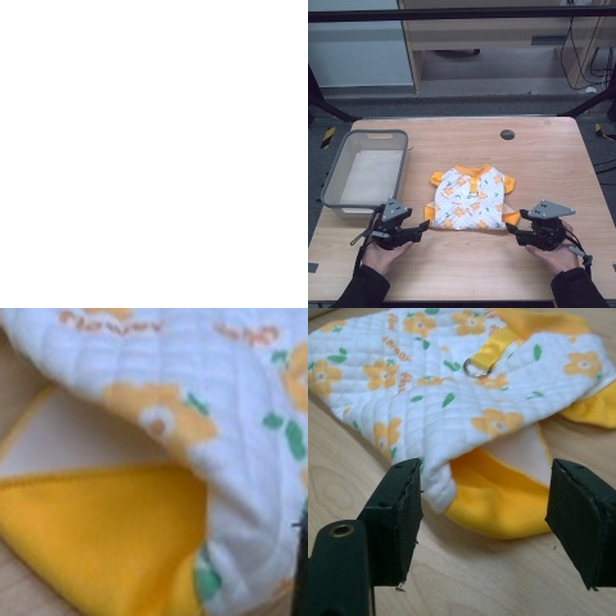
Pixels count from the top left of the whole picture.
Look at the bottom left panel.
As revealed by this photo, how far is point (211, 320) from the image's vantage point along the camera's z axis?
18.7cm

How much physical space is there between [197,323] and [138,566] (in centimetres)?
7.7

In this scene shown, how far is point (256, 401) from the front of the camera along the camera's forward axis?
0.16 metres

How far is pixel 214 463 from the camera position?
0.451 ft

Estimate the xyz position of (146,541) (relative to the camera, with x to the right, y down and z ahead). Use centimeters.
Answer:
(-0.2, 2.0, 14.9)

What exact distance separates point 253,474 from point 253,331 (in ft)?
0.23

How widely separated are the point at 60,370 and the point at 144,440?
0.095ft

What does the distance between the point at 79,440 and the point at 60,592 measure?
42 mm

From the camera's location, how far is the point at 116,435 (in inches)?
6.59

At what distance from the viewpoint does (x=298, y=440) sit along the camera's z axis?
0.523 ft

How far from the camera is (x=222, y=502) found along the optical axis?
0.14 meters

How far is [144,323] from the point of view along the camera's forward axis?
18.5cm

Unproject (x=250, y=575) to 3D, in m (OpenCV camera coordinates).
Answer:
(0.021, 0.026, 0.140)

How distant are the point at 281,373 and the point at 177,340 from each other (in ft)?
0.11

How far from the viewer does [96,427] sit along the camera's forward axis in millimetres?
169

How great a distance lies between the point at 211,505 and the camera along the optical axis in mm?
139

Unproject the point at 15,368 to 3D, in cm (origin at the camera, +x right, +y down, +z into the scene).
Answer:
(-4.6, -3.1, 20.3)
